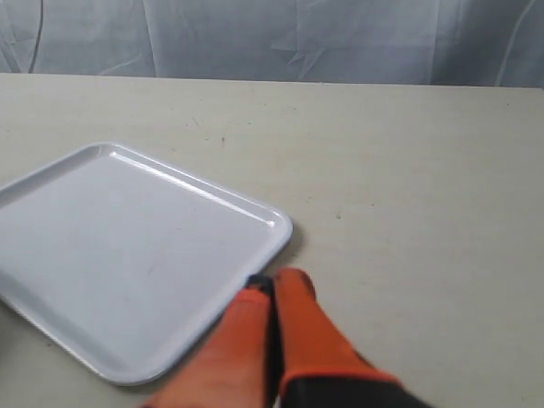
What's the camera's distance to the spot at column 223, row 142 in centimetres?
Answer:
51.4
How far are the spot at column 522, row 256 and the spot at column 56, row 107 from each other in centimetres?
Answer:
54.1
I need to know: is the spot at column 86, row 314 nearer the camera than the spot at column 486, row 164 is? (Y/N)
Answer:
Y.
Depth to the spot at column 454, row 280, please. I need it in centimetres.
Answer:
36.2
